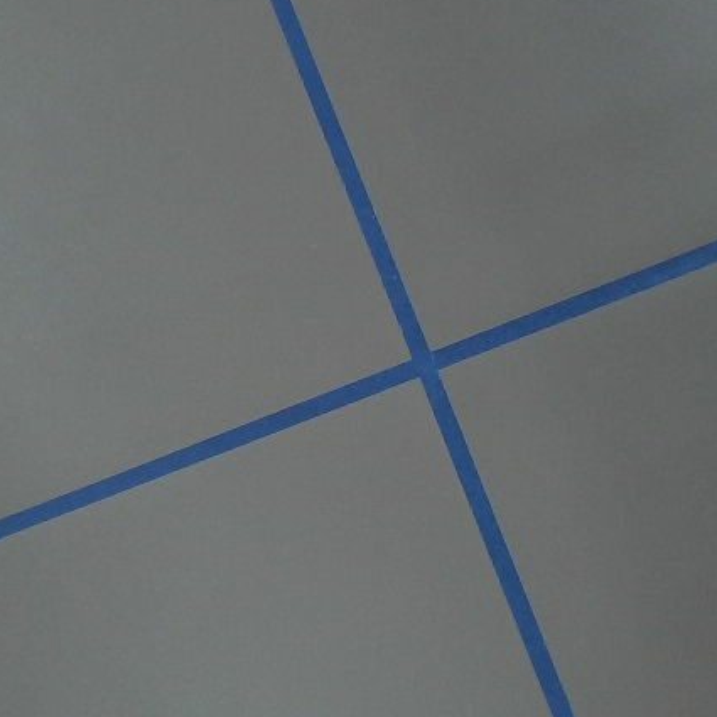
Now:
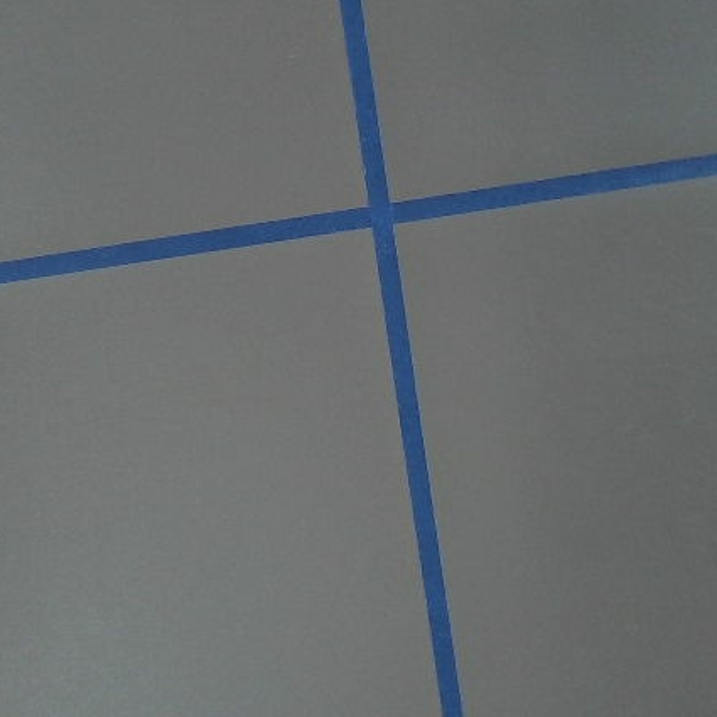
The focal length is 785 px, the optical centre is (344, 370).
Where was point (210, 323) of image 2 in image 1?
[294, 493]
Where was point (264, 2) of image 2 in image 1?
[281, 205]
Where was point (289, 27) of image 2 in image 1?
[308, 221]
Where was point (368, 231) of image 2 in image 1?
[417, 381]
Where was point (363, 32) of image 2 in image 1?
[373, 209]
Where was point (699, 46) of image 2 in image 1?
[682, 145]
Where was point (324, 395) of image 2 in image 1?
[411, 538]
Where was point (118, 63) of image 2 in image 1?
[170, 286]
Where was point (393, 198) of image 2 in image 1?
[433, 346]
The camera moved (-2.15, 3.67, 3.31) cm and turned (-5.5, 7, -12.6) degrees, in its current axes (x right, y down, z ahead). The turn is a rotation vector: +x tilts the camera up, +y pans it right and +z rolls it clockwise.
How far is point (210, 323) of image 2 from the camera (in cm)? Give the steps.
In image 1: (294, 493)
Lens distortion: small
With the camera's turn undone = (294, 493) rotated by (5.5, -7, 12.6) degrees = (180, 394)
Parallax in y = 394 - 323 = 71 px
Pixels from centre = 394 - 370 = 24 px
Depth = (focal length * move down - pixels from centre * move ahead) / parallax = (785 * 3.67 - 24 * 3.31) / 71 = (2880.95 - 79.44) / 71 = 2801.51 / 71 = 39.5 cm
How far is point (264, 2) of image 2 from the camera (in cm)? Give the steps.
In image 1: (281, 205)
Lens distortion: small
With the camera's turn undone = (281, 205) rotated by (5.5, -7, 12.6) degrees = (229, 101)
Parallax in y = 101 - 2 = 99 px
Pixels from centre = 101 - 370 = -269 px
Depth = (focal length * move down - pixels from centre * move ahead) / parallax = (785 * 3.67 - (-269) * 3.31) / 99 = (2880.95 - (-890.39)) / 99 = 3771.34 / 99 = 38.1 cm
